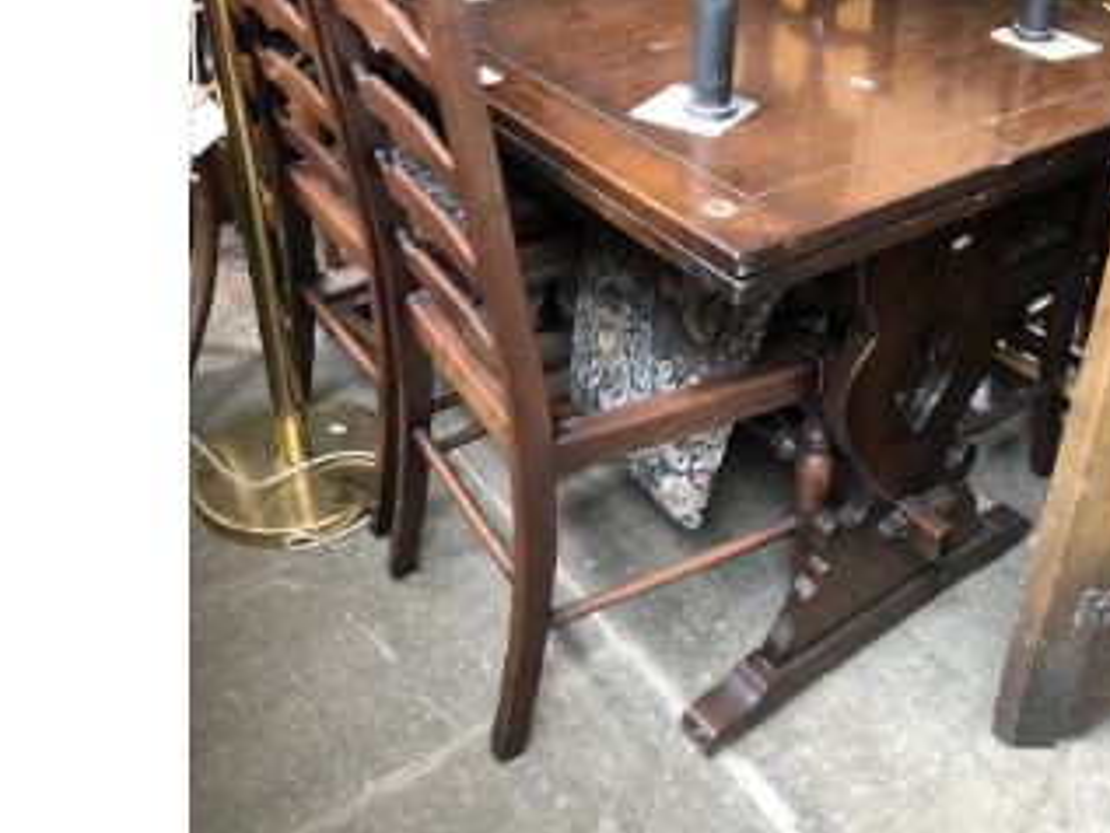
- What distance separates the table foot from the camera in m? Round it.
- about 2.0 meters
